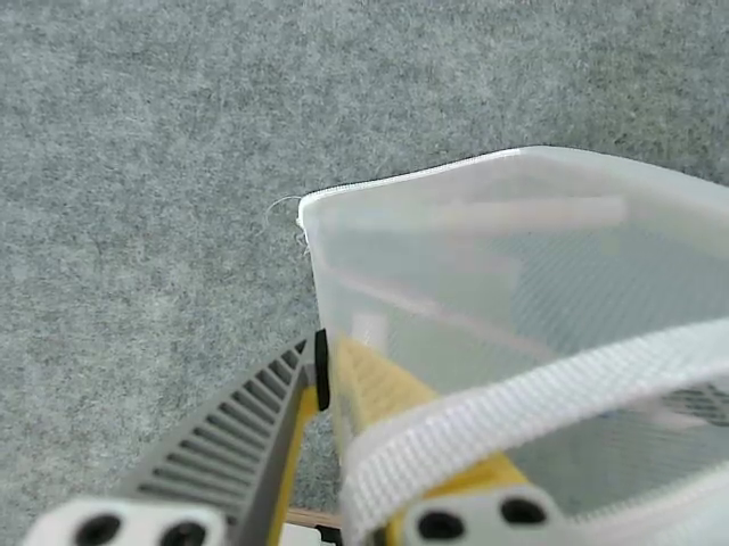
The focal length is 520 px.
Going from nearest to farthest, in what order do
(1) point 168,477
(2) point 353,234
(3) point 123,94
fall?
(1) point 168,477, (2) point 353,234, (3) point 123,94

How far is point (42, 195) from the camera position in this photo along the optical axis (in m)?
0.253

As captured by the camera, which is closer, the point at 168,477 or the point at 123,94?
the point at 168,477

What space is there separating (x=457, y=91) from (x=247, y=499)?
23.9cm

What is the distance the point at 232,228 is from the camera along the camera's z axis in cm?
26.1

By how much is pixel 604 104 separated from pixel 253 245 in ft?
0.639

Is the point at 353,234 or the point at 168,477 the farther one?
the point at 353,234

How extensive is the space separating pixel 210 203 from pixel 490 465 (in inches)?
8.51

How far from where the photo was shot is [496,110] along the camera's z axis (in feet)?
0.870

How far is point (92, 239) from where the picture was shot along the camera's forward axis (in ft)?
0.843

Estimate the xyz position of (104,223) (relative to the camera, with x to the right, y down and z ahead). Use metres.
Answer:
(-0.122, -0.021, 0.257)

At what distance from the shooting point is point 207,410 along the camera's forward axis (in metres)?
0.083

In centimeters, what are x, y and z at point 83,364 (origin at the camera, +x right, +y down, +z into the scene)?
(-13.6, 4.9, 26.3)

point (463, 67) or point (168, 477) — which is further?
point (463, 67)

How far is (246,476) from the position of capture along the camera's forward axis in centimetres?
7.1

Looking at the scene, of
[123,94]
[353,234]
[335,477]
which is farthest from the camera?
[335,477]

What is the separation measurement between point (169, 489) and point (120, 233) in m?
0.217

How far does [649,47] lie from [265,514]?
11.68 inches

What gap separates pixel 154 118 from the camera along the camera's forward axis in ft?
0.831

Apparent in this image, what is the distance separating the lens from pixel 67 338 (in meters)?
0.261

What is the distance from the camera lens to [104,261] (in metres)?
0.258

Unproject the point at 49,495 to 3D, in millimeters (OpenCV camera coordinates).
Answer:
(-156, 118, 266)

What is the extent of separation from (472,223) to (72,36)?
0.207 metres
